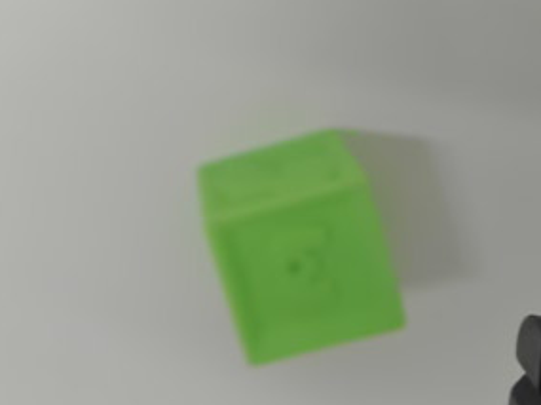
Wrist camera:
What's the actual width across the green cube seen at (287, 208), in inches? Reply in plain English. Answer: The green cube seen at (287, 208) is approximately 2.1 in in width.
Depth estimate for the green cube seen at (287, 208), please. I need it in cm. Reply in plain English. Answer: The green cube seen at (287, 208) is at a depth of 30.5 cm.
